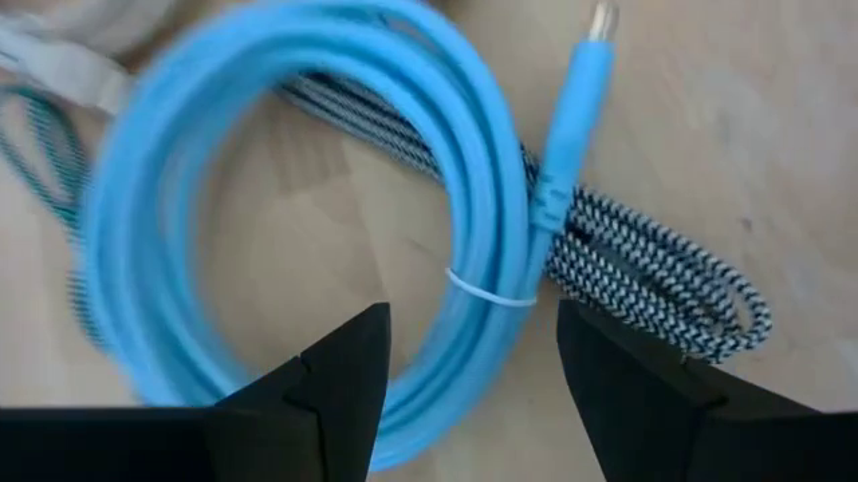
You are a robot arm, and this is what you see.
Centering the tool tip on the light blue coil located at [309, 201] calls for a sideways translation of 52 mm to the left.
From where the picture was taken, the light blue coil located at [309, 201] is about 148 mm away.
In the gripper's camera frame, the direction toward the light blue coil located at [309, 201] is up.
